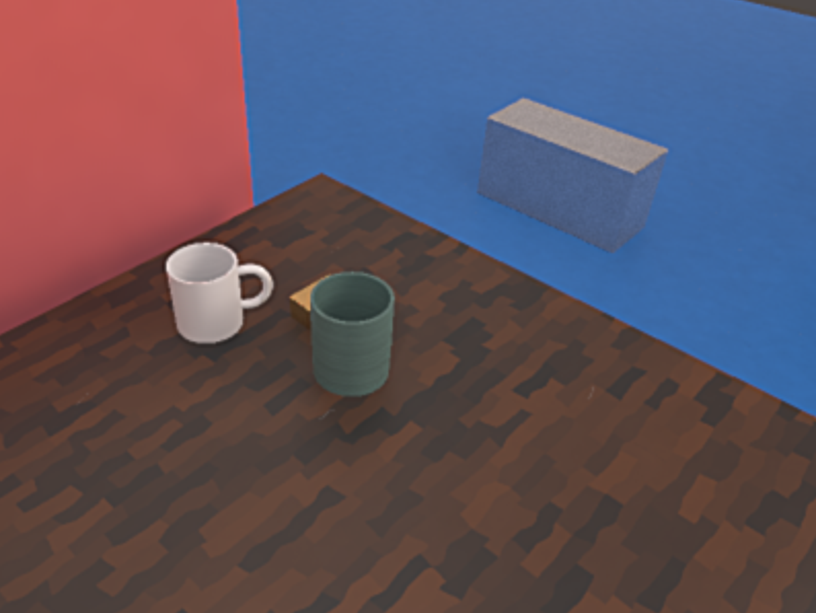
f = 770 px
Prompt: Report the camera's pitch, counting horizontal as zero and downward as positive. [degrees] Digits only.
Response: 39

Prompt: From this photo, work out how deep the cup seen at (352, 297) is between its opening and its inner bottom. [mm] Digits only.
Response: 94

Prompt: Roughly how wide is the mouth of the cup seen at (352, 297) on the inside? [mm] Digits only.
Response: 77

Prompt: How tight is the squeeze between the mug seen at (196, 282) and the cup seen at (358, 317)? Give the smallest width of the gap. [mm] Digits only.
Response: 85

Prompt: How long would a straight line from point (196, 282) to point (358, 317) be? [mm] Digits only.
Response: 177

